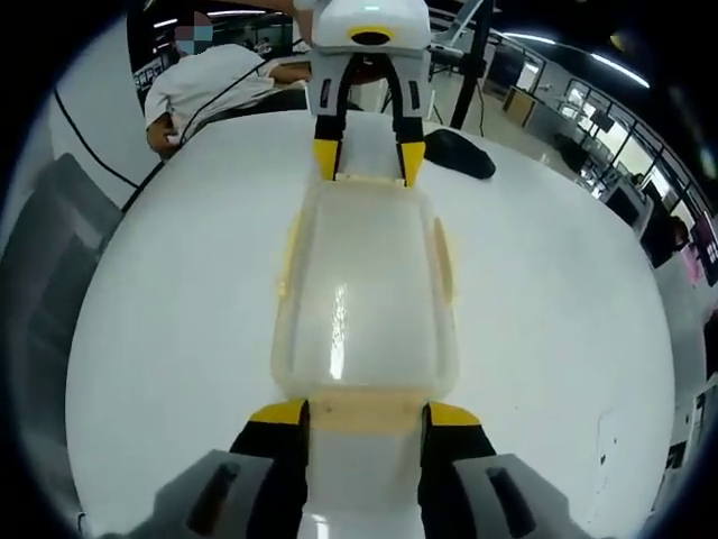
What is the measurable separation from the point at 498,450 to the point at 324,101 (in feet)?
0.944

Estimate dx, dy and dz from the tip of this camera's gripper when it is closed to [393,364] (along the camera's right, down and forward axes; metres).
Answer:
(0.008, -0.010, 0.006)

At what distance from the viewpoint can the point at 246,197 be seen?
0.199 meters

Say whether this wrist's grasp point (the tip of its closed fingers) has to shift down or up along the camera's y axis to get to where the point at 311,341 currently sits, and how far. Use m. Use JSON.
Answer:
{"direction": "up", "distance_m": 0.022}

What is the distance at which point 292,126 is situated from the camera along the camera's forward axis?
28.2cm

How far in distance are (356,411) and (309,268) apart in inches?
3.82

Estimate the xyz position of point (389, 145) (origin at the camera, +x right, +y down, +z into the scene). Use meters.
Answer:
(0.038, -0.180, 0.261)

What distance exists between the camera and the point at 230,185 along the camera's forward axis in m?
0.208

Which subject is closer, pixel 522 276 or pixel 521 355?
pixel 521 355

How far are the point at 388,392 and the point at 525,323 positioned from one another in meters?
0.125

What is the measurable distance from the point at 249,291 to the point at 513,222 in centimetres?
26.1

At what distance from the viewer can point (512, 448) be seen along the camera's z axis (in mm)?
109

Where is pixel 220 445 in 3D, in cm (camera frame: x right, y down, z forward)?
(-8.6, 9.8, 10.2)

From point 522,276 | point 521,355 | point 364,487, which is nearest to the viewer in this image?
point 364,487

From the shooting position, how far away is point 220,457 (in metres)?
0.054

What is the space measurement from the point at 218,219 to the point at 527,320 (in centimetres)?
28.4

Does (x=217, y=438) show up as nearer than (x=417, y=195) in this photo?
Yes

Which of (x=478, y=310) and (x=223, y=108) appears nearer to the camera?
(x=478, y=310)

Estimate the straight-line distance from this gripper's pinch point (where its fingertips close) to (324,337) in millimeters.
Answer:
43

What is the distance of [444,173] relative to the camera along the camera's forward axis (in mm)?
239

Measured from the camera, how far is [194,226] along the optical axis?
0.589 ft

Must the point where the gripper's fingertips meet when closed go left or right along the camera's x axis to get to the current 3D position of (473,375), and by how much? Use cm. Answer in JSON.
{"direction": "right", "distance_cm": 6.4}

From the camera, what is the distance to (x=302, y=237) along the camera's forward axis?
0.556ft

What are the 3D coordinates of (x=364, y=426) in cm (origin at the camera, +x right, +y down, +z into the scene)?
(0.2, 7.6, 11.3)

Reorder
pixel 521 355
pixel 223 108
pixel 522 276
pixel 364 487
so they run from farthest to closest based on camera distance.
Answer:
pixel 223 108 > pixel 522 276 > pixel 521 355 > pixel 364 487

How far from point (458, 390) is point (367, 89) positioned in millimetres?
2359

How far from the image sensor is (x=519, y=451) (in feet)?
0.350
